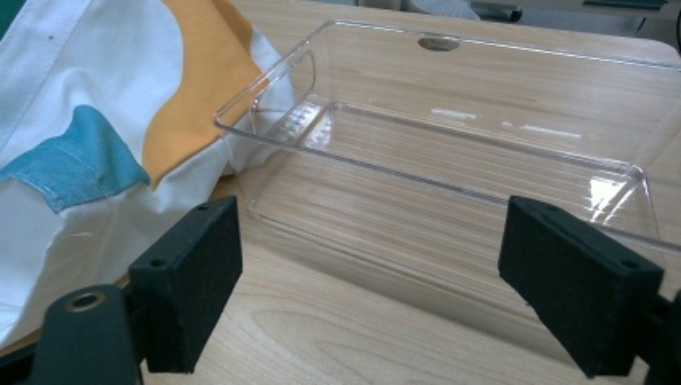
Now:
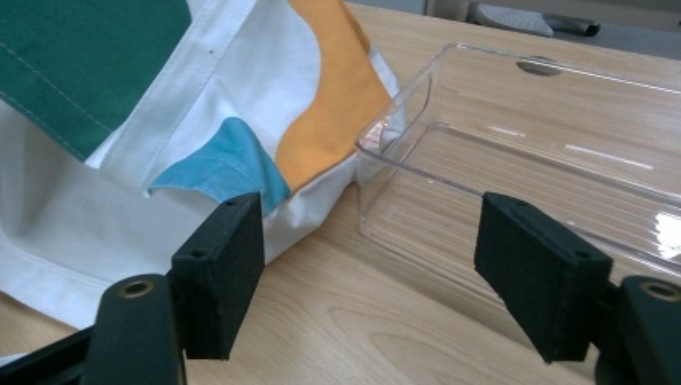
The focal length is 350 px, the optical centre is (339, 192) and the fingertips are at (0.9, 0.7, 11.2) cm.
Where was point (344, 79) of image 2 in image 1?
[208, 59]
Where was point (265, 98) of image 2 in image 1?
[132, 86]
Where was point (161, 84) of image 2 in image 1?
out of view
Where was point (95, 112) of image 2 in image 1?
out of view
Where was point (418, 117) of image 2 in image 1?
[307, 97]
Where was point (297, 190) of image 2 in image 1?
[164, 175]
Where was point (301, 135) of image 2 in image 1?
[169, 120]
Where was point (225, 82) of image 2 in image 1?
[90, 73]
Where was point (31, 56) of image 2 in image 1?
out of view
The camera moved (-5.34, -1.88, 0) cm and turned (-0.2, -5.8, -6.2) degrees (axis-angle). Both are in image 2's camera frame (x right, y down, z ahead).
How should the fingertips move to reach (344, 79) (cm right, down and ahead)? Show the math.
In image 1: (208, 59)
Lens distortion: small
Corrected for the turn = (208, 59) rotated by (0.2, 5.8, 6.2) degrees = (261, 50)
Disparity in x = 261 - 344 = -83 px
Pixels from centre = 261 - 339 = -78 px
Depth = (focal length * move right - pixels from centre * move ahead) / disparity = (350 * (-5.34) - (-78) * 0) / (-83) = (-1869 - 0) / (-83) = -1869 / (-83) = 22.5 cm
Right of the camera = (x - centre x) * depth / focal length = (344 - 339) * 22.5 / 350 = 0.3 cm
Down from the camera = (y - centre y) * depth / focal length = (79 - 192) * 22.5 / 350 = -7.3 cm
From the fingertips = (right, down, depth) - fingertips = (0.3, -7.3, 22.5) - (0.9, 0.7, 11.2) = (-0.6, -8.0, 11.3) cm
Between the fingers? no
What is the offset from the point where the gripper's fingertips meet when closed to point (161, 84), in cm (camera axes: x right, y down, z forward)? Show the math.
In image 1: out of view, so can't triangulate
Estimated depth ~ 20.2 cm
Right of the camera = (x - centre x) * depth / focal length = (161 - 339) * 20.2 / 350 = -10.3 cm
Down from the camera = (y - centre y) * depth / focal length = (84 - 192) * 20.2 / 350 = -6.2 cm
From the fingertips = (right, down, depth) - fingertips = (-10.3, -6.2, 20.2) - (0.9, 0.7, 11.2) = (-11.2, -6.9, 9.0) cm
Between the fingers? no
